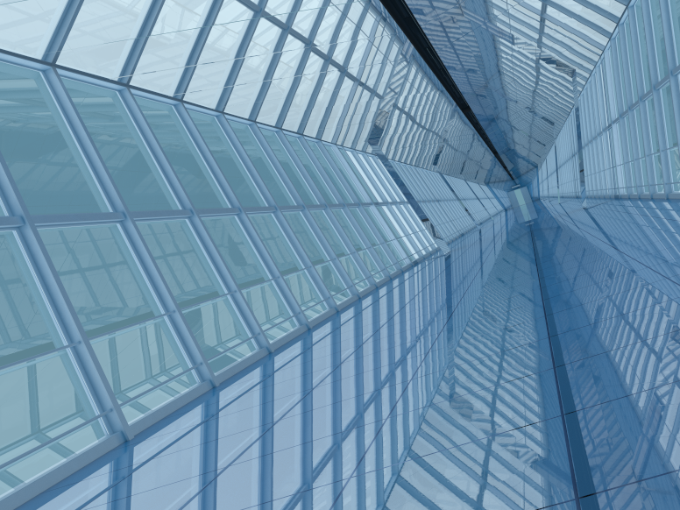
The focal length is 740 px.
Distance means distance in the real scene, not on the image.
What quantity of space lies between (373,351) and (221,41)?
441 cm

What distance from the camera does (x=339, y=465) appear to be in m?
4.20

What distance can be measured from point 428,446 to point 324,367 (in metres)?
4.11

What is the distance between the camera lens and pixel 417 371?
6033 millimetres

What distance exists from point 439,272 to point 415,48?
6.71 m

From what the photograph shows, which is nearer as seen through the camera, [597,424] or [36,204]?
[597,424]

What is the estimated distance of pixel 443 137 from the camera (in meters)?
27.4

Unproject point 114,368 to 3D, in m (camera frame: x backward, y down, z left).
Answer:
(-37.70, 4.76, 10.21)

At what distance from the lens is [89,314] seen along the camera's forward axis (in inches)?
1514

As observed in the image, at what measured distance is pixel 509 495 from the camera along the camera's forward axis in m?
2.98

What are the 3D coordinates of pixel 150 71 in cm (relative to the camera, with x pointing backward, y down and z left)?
(-1102, -265, 287)

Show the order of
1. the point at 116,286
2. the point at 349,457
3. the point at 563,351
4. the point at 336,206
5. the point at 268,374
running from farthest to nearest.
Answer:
the point at 116,286 > the point at 336,206 > the point at 268,374 > the point at 563,351 > the point at 349,457

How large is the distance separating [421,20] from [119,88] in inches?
202

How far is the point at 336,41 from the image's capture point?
10290 mm

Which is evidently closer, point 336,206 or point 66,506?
point 66,506

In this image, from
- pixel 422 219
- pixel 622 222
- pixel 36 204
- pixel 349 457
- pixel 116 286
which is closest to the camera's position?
pixel 349 457

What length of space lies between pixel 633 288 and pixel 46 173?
39269 mm

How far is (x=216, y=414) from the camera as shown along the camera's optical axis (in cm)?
739

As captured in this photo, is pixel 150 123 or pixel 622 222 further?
pixel 150 123

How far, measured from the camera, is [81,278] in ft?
127

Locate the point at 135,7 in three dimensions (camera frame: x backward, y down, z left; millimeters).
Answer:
(-7693, -2554, 2226)

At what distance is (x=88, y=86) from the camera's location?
40388 mm

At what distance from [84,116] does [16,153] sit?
5.13 metres
